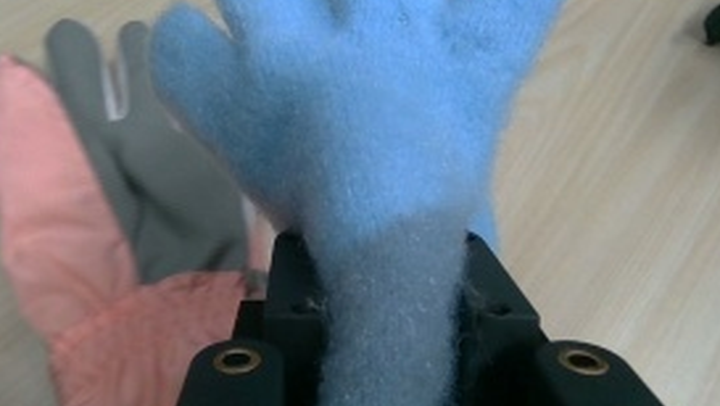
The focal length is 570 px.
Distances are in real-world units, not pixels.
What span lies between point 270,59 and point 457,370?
0.059 meters

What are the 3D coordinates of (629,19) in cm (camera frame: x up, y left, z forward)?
(11.1, -16.4, 36.6)

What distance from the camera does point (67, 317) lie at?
0.582 feet

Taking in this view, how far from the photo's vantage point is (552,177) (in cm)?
28.9

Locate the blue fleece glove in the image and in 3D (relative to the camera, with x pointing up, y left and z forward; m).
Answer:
(373, 117), at (0.014, -0.002, 0.094)

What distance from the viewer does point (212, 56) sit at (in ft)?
0.355

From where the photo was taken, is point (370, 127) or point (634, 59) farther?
point (634, 59)

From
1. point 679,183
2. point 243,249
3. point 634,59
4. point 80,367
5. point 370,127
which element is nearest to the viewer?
point 370,127

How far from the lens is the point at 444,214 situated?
0.089 meters

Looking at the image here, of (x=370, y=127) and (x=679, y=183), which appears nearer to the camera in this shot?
(x=370, y=127)

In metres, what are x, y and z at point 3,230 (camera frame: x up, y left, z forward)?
(-0.009, 0.120, 0.185)

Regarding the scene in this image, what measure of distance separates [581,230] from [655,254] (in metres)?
0.036

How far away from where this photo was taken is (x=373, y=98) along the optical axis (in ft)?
0.313

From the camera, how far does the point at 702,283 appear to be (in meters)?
0.270

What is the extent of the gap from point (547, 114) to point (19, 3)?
28.2 cm

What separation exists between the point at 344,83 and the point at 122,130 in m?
0.161

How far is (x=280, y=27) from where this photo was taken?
101mm

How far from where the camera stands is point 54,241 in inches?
7.31
